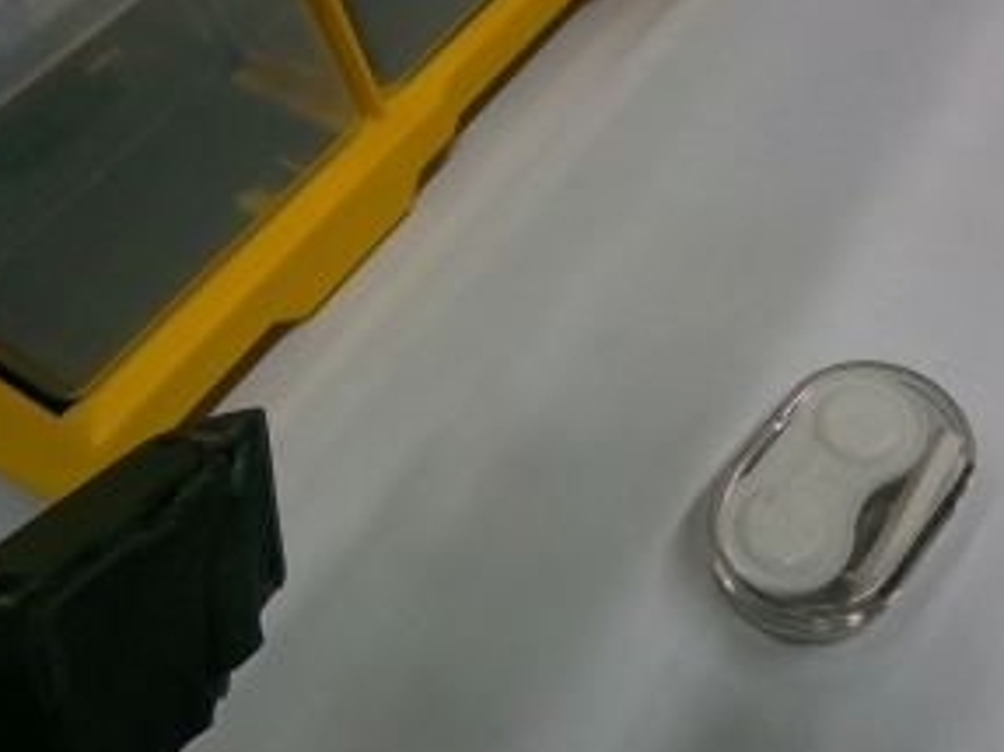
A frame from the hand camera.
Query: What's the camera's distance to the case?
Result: 0.155 m.
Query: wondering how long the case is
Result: 0.066 m, roughly.
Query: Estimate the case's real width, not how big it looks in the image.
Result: I'd say 0.041 m.
